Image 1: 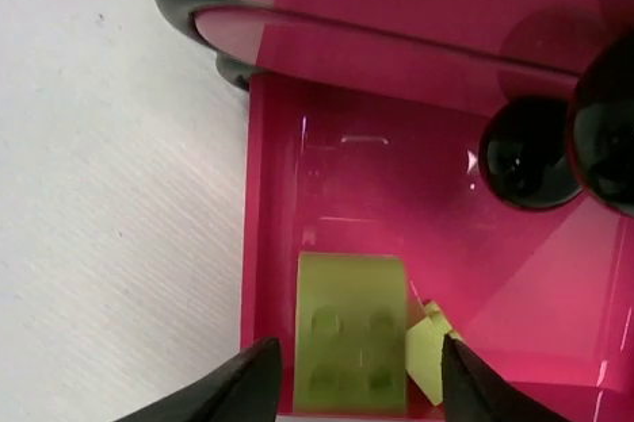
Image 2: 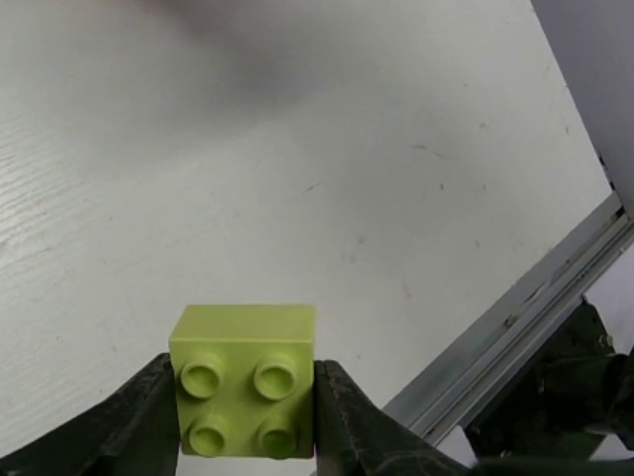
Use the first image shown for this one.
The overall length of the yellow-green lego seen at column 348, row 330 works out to 59 mm.
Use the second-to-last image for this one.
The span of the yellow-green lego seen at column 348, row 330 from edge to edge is 40 mm.
